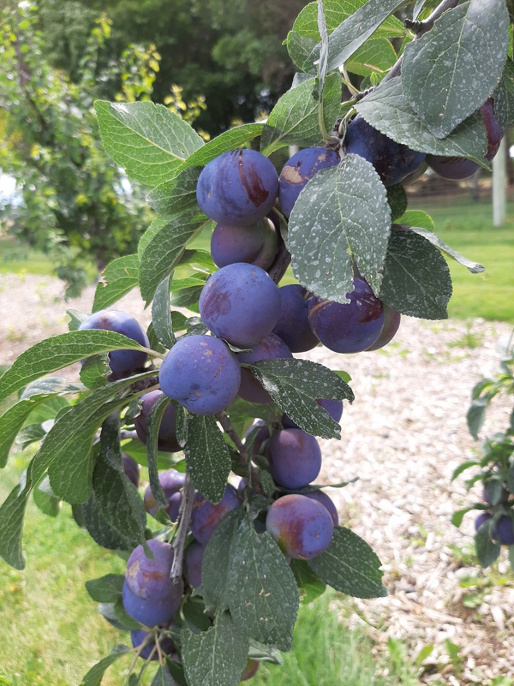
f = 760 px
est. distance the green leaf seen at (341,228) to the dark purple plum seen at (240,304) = 6.8 centimetres
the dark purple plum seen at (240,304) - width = 4.0 centimetres
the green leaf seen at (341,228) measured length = 6.1 centimetres
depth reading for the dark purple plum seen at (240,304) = 36.4 centimetres
